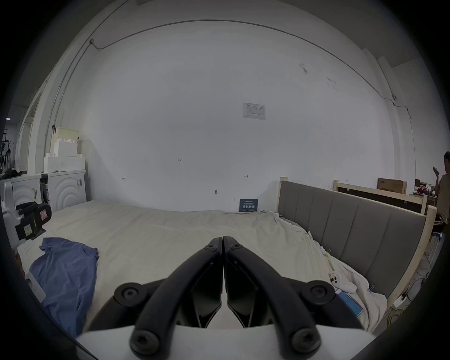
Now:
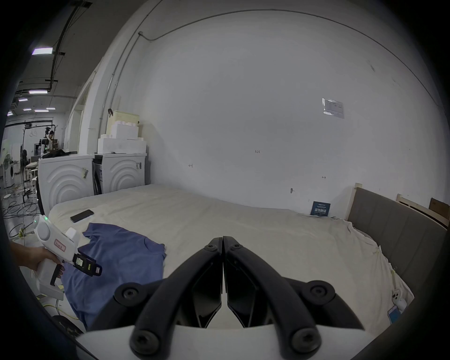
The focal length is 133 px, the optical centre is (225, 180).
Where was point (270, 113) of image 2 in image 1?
[191, 123]
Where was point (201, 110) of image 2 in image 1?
[131, 124]
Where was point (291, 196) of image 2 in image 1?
[217, 197]
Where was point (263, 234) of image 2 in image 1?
[183, 234]
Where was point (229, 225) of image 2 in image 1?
[153, 229]
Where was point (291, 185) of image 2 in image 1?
[215, 187]
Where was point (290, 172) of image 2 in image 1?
[212, 175]
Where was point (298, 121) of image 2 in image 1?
[218, 127]
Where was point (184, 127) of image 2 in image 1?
[117, 141]
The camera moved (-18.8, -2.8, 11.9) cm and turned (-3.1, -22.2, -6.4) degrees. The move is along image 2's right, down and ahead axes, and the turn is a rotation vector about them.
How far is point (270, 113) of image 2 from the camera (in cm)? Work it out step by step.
In image 1: (191, 123)
Lens distortion: too large to triangulate
Estimated depth ≈ 100.8 cm
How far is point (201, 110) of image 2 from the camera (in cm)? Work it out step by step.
In image 1: (131, 124)
Lens distortion: too large to triangulate
Estimated depth ≈ 120.5 cm
